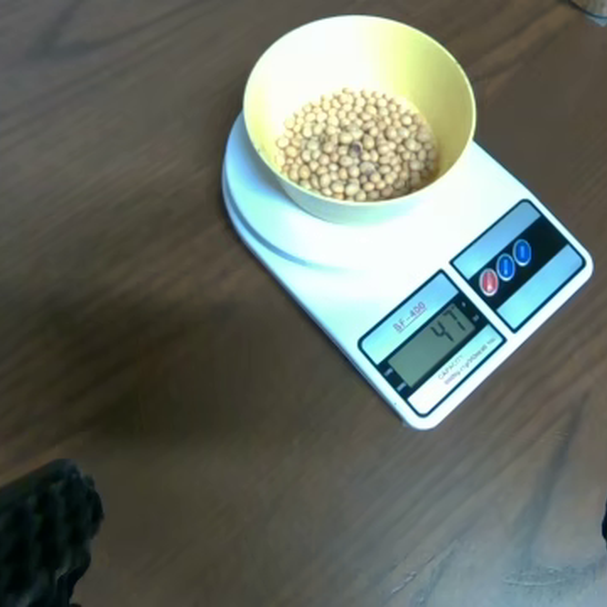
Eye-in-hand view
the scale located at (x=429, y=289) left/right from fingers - right by 41 millimetres
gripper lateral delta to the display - right by 49 millimetres
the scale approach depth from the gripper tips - 212 millimetres
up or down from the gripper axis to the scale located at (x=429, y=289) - down
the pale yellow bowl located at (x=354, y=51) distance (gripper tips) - 281 millimetres
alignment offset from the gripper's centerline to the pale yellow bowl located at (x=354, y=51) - left by 1 millimetre, then up by 65 millimetres
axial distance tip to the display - 196 millimetres
